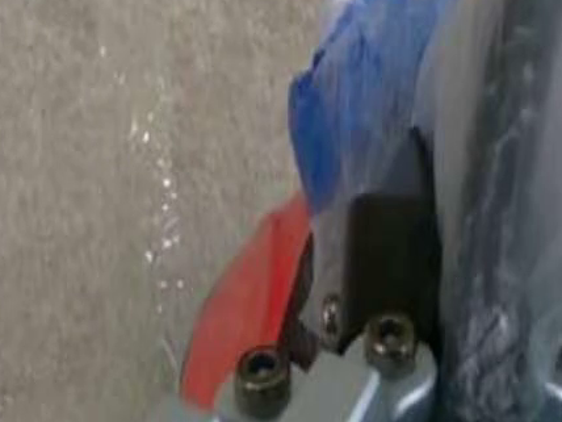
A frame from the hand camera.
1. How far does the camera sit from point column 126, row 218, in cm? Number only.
38.7
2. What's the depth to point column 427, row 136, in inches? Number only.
4.5
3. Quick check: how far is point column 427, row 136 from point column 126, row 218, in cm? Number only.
29.6
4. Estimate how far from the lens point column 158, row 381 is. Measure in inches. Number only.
14.5
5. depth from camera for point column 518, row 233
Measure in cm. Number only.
8.7
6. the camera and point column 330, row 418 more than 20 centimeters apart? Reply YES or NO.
NO
